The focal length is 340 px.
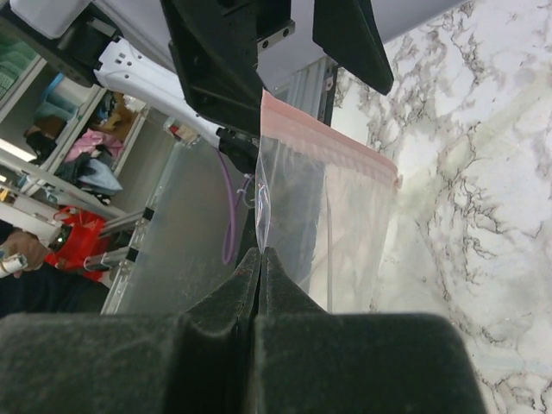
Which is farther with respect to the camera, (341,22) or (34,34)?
(34,34)

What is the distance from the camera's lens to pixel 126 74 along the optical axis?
45.5cm

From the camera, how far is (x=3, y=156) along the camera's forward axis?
5.288 feet

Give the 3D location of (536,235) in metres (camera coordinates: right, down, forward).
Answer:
(0.236, 0.025, 0.305)

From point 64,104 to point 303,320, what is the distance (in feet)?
7.988

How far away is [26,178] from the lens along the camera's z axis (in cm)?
173.8

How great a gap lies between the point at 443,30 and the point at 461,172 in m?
0.270

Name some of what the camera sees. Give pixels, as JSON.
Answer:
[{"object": "zip-top bag", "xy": [338, 227]}, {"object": "zipper", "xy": [328, 138]}]

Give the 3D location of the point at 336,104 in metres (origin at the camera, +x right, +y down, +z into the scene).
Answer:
(0.104, -0.185, 0.602)

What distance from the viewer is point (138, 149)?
2138 mm

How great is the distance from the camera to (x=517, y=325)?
11.17 inches

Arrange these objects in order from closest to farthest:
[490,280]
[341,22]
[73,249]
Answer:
[341,22] < [490,280] < [73,249]

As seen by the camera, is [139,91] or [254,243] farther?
[254,243]

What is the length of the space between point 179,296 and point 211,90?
1.651 feet

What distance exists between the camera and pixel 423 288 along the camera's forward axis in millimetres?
350

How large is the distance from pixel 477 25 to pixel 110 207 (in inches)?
71.40

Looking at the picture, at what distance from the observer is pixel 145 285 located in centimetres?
73.7

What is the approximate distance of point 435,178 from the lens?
0.403 meters
